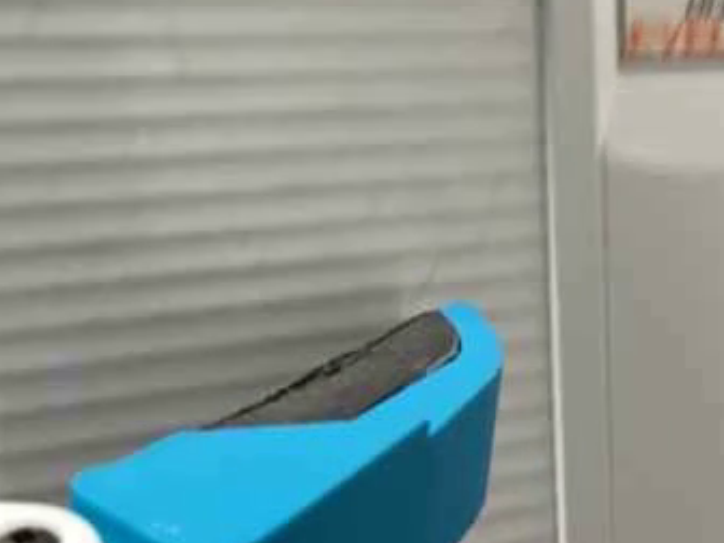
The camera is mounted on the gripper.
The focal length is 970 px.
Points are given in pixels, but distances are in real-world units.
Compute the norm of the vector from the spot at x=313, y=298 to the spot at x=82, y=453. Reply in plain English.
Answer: Estimated: 5 centimeters.
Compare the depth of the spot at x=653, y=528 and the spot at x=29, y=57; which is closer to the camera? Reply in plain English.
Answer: Closer: the spot at x=29, y=57
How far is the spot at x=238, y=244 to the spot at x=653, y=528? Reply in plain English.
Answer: About 11 centimeters.
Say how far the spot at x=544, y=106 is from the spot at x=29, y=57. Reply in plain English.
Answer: It comes to 10 centimeters.
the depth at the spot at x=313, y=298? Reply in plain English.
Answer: I'd say 19 centimeters.
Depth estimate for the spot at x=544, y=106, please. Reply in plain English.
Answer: The spot at x=544, y=106 sits about 20 centimeters away.
